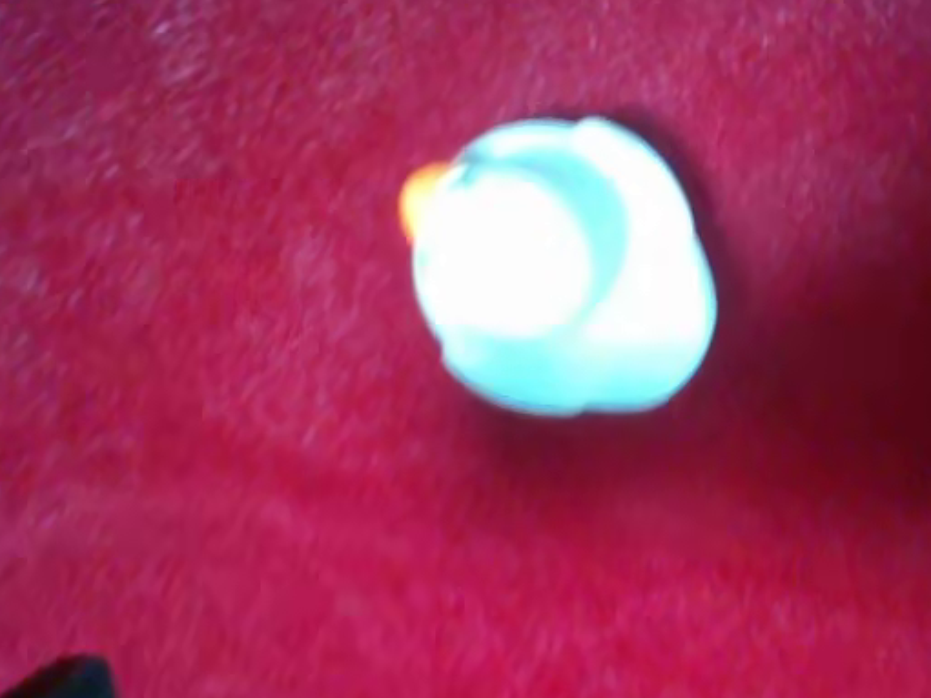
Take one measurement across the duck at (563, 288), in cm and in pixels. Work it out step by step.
True size ≈ 4.8 cm
Endpoints: (531, 120), (588, 411)
Apparent size = √((588 − 531)² + (411 − 120)²) = 297 px
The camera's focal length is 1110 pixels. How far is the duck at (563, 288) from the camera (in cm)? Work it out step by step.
Depth = focal length × true size / apparent size = 1110 × 4.8 / 297 = 17.9 cm
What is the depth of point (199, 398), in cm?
19.9
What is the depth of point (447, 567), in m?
0.21
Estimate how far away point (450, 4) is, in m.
0.18
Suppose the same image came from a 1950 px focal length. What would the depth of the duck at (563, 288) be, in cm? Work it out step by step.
Depth = focal length × true size / apparent size = 1950 × 4.8 / 297 = 31.5 cm
